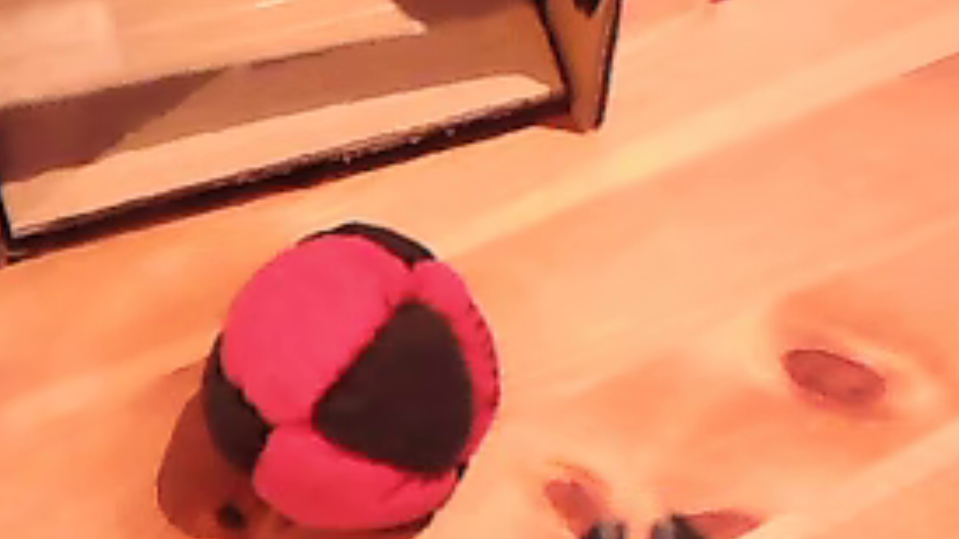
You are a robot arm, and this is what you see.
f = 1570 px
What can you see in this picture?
A pink and black stitched ball sits on a light wooden surface with knots in it, near a dark-edged object with a flat, shiny panel, and the tips of my gripper show at the bottom edge.

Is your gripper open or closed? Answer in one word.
Open

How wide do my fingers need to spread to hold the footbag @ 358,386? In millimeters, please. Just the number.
53

